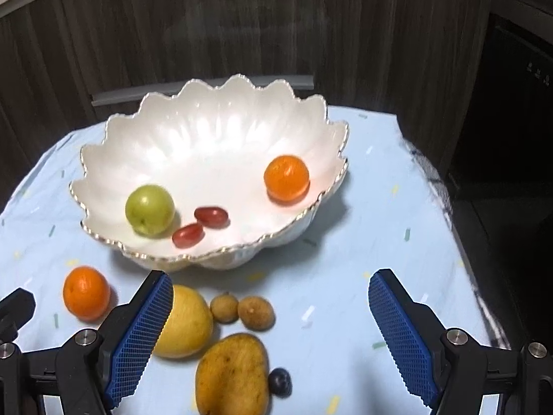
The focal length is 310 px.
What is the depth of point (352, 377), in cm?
18.6
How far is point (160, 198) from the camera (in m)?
0.27
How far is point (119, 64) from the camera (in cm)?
64.3
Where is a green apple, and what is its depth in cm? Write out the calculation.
Pixel: (149, 207)
Edge pixels: (136, 188), (164, 231)
Apparent span = sqrt((164 - 136)^2 + (231 - 188)^2) = 51 px
Real span ≈ 4.7 cm
Depth = focal length * real span / apparent span = 310 * 4.7 / 51 = 28.6 cm
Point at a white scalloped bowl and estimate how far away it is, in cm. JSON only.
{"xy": [205, 143], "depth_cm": 39.2}
